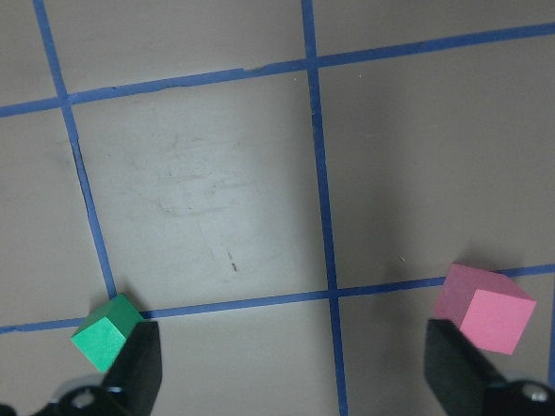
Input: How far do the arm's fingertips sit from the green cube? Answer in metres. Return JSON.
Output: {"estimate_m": 0.33}
